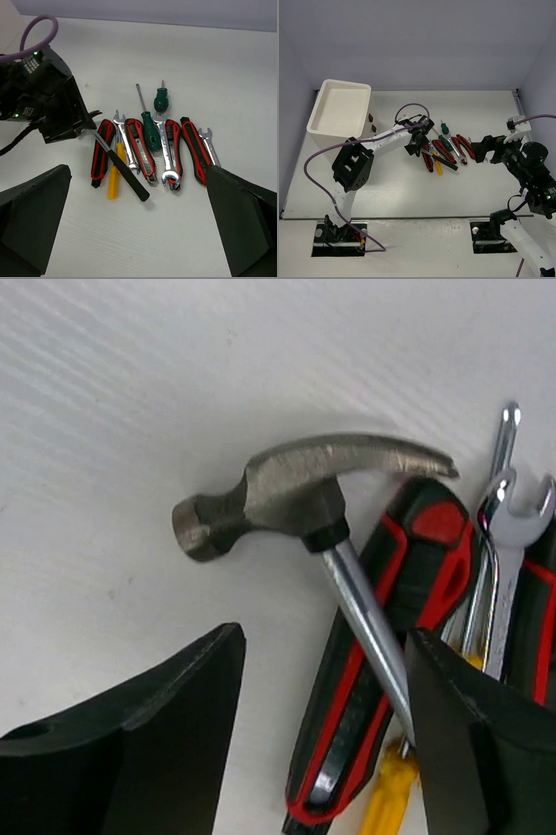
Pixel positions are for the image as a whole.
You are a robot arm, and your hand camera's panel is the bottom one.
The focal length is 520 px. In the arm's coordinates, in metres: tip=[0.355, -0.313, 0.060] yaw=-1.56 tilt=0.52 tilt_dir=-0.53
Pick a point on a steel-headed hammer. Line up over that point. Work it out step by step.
Steel-headed hammer: at (301, 491)
Going straight down, the gripper lands at: (296, 580)
Gap right in the image ≈ -0.001 m
Gap up in the image ≈ 0.037 m
Image right, in the arm's axes = (cos(yaw), sin(yaw)) = (cos(-1.56), sin(-1.56)) = (0.011, -1.000)
Image up, in the arm's axes = (-sin(yaw), cos(yaw)) = (1.000, 0.011)
Move = gap right × image right + gap up × image up = -0.001 × (0.011, -1.000) + 0.037 × (1.000, 0.011) = (0.037, 0.001) m
Target = tip + move = (0.355, -0.313) + (0.037, 0.001) = (0.392, -0.312) m
Distance to move = √(0.037² + 0.001²) = 0.037 m
Already lined up (within 0.02 m)? 0.037 ≥ 0.02, so no
